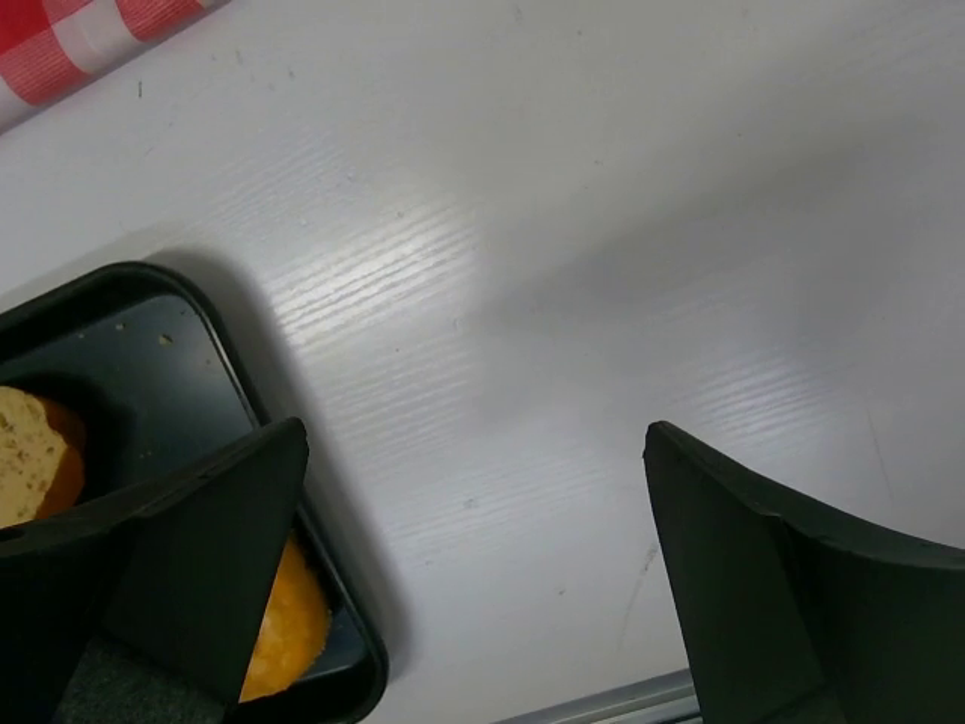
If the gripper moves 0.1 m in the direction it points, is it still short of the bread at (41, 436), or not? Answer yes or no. No
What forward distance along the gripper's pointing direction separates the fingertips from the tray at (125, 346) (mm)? 97
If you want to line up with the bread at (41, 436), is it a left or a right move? left
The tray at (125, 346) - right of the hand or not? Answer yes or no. No
